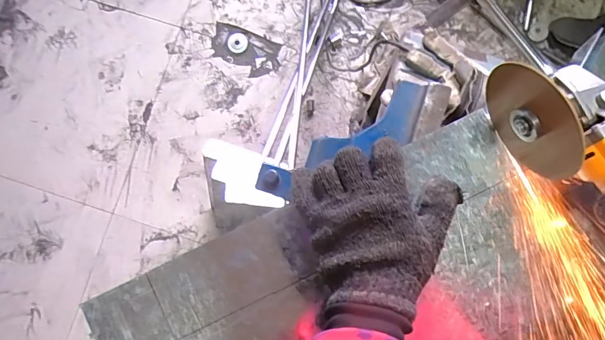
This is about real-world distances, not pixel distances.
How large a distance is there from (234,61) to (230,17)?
0.13 m

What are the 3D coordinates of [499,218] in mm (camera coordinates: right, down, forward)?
(186, 46, 377)

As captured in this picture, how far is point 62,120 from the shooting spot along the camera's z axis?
1.14 meters

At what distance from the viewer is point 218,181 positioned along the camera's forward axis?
2.854 ft

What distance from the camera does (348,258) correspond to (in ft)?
1.08

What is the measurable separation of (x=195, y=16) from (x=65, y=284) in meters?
0.88

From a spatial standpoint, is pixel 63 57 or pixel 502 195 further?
pixel 63 57

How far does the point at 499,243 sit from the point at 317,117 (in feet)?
2.79

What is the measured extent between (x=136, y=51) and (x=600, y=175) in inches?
45.92

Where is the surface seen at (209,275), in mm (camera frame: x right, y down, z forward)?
(-87, 100, 376)

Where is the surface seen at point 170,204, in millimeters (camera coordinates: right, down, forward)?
(-378, 99, 1151)

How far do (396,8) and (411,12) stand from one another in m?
0.05

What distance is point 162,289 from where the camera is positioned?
37.7cm

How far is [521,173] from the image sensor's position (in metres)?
0.38

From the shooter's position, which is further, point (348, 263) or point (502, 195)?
point (502, 195)

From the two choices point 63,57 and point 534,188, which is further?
point 63,57

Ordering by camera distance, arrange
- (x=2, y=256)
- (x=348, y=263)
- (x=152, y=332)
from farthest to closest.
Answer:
1. (x=2, y=256)
2. (x=152, y=332)
3. (x=348, y=263)

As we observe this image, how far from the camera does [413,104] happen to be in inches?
15.76

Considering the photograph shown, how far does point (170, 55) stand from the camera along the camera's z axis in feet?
3.83

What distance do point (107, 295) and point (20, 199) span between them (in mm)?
957

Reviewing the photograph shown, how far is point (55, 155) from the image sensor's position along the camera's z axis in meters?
1.13

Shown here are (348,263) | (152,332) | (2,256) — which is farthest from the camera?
(2,256)

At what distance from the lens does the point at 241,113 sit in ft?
3.87
